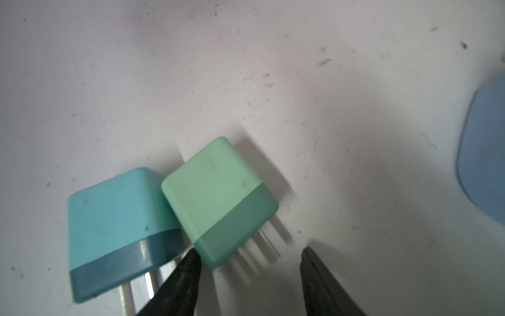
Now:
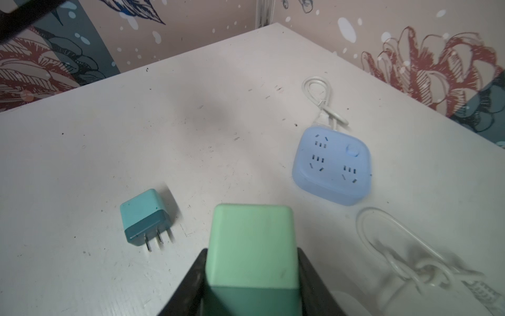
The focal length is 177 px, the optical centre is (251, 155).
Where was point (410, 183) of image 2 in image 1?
out of view
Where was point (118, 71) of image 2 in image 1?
out of view
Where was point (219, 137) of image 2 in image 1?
[287, 55]
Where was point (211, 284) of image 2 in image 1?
moved
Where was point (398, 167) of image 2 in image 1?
out of view
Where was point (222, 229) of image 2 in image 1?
moved
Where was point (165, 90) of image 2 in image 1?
out of view
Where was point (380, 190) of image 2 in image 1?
out of view
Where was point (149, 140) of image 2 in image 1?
[144, 44]
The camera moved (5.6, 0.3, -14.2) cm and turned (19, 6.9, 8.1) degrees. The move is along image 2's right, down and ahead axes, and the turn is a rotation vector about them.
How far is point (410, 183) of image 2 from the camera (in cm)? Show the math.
In image 1: out of view, so can't triangulate
Depth by eye ~ 26.1 cm
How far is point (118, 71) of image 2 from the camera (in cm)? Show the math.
In image 1: out of view, so can't triangulate
Depth by eye ~ 43.6 cm
